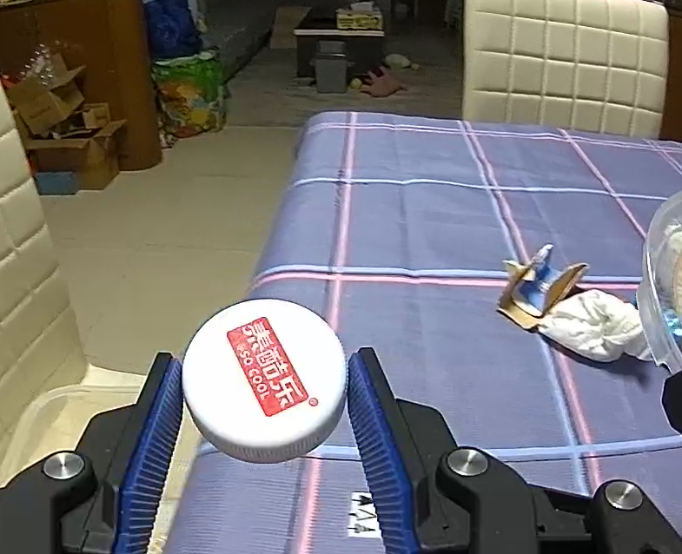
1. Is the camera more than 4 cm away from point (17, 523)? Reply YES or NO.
YES
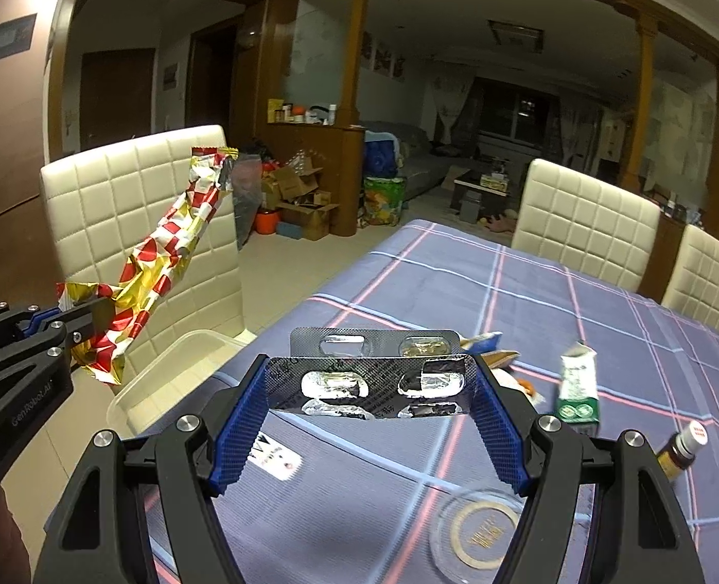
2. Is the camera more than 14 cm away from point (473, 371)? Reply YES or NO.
NO
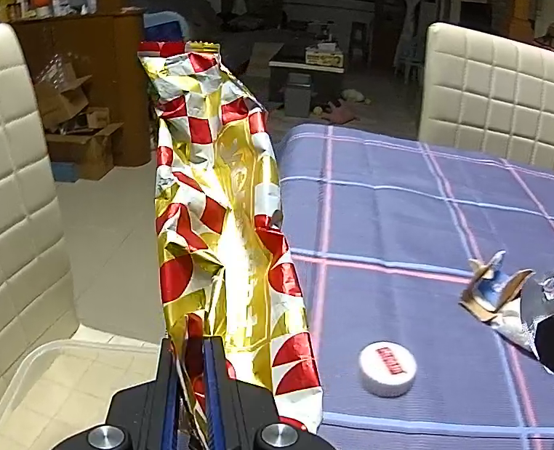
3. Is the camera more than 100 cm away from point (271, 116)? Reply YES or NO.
YES
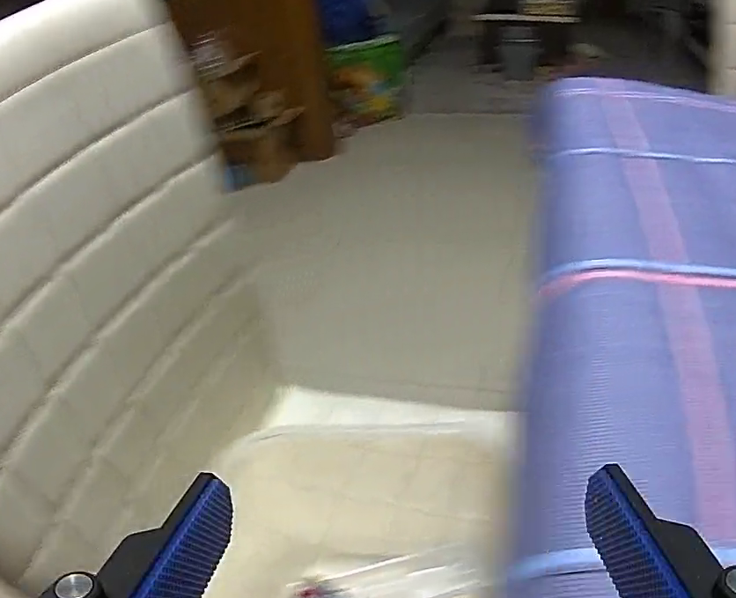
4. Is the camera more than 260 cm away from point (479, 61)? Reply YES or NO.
YES
